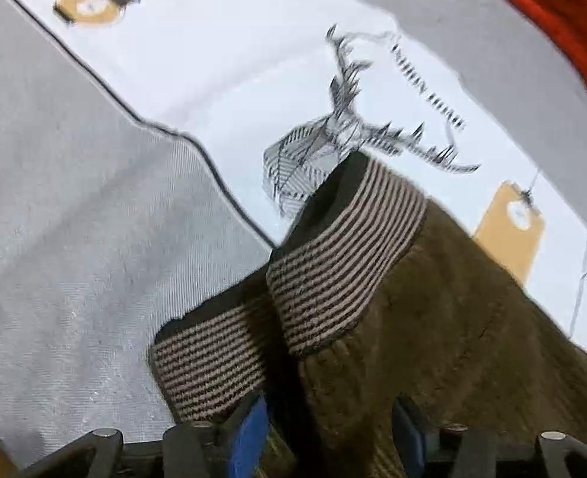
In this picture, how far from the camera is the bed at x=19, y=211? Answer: 19.9cm
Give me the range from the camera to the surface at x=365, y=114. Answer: 34.1cm
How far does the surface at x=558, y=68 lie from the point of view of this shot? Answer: 65.6cm
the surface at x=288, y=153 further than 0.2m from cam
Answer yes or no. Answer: Yes
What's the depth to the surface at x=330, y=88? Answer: 33.9cm
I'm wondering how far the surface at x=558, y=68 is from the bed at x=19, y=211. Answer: 81.7cm
